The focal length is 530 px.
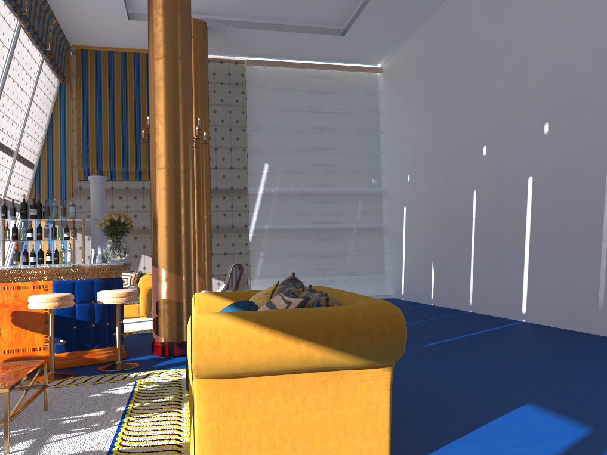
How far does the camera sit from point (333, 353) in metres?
2.35

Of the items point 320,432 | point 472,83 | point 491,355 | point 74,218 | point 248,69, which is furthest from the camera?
point 248,69

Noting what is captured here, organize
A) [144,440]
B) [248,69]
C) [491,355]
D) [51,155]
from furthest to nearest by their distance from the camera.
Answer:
[248,69]
[51,155]
[491,355]
[144,440]

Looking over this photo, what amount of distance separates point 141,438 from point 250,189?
946 cm

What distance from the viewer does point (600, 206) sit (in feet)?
21.0

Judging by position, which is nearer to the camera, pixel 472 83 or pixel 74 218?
pixel 74 218

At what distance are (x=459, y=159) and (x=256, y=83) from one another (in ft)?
17.6

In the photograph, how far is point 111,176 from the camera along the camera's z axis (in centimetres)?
1183

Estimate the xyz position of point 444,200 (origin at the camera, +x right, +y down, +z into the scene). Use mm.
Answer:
(2741, -534, 10252)

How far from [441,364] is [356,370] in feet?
9.29

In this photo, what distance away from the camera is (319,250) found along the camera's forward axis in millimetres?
12685

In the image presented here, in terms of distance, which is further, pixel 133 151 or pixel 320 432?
pixel 133 151

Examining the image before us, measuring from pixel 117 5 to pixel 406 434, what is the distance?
961 cm

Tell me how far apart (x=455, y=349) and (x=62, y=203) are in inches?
198

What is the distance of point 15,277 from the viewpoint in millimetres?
5305

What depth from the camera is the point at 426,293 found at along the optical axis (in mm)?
11062

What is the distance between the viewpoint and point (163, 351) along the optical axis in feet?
19.2

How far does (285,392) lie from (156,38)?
4933 millimetres

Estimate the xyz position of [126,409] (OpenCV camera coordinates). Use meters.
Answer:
(-1.27, 1.31, 3.82)

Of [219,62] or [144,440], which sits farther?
[219,62]

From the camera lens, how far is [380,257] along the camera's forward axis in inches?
513

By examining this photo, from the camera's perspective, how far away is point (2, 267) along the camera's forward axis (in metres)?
5.23

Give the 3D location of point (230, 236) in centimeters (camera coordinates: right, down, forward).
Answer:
(-171, 21, 1240)
